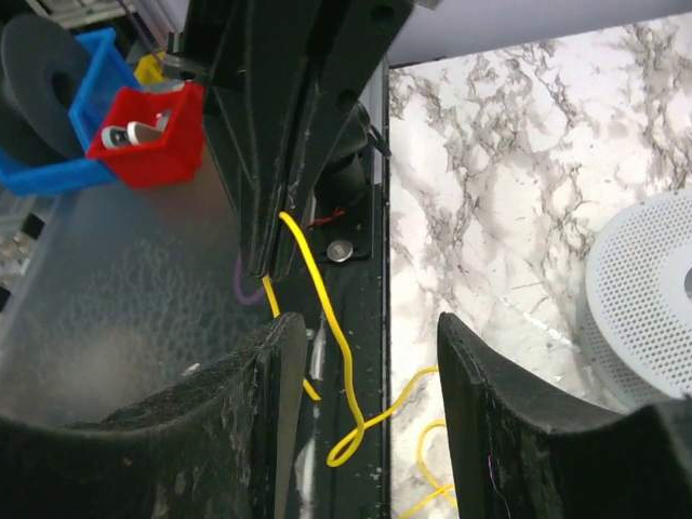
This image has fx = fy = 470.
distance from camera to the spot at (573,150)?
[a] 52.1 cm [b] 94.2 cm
[a]
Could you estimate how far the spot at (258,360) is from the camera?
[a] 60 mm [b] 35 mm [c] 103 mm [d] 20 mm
[c]
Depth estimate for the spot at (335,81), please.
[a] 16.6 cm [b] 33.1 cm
[a]
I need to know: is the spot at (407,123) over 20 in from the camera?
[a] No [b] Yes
[b]
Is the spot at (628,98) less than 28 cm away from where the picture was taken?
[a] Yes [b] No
[b]
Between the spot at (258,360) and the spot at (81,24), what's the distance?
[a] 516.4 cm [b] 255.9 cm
[b]
